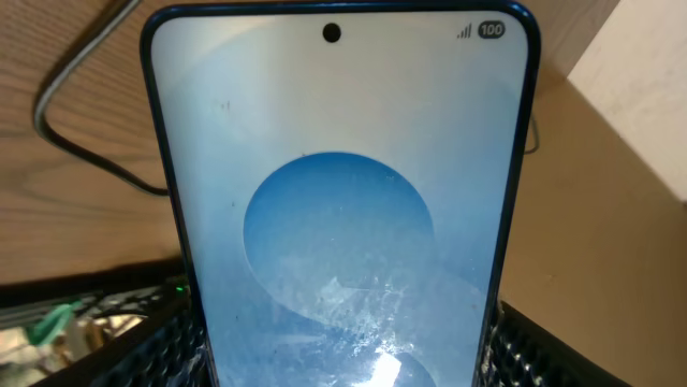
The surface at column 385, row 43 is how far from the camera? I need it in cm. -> The depth is 6.9 centimeters.
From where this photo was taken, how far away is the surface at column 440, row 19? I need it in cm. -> 6.7 centimeters or so.
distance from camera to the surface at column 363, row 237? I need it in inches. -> Its depth is about 3.3 inches.
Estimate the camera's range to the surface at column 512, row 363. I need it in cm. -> The surface at column 512, row 363 sits about 8.3 centimeters away.
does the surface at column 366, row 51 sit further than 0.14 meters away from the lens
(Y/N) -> N
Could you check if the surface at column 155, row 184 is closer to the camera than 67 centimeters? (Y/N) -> Y
